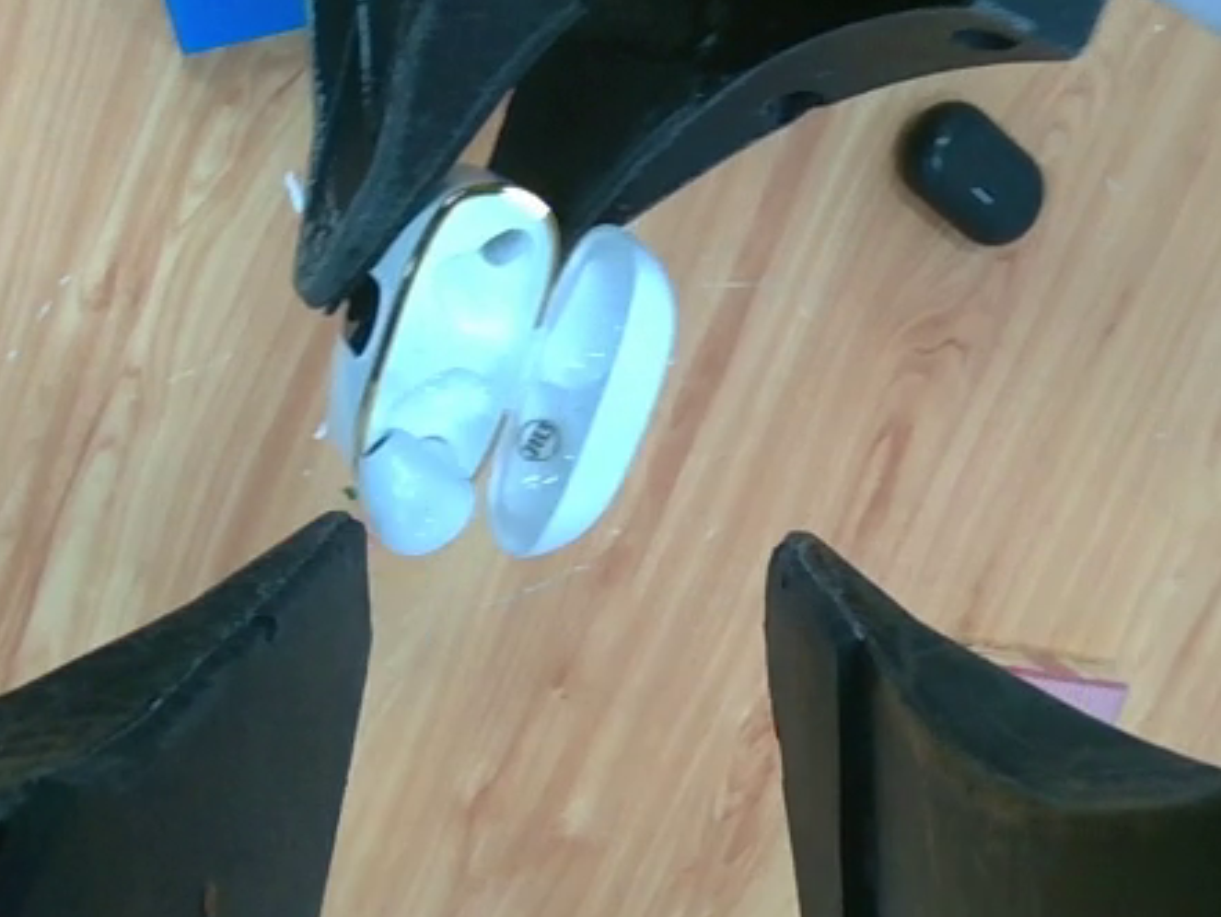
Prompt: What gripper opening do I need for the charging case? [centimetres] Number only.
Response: 4.9

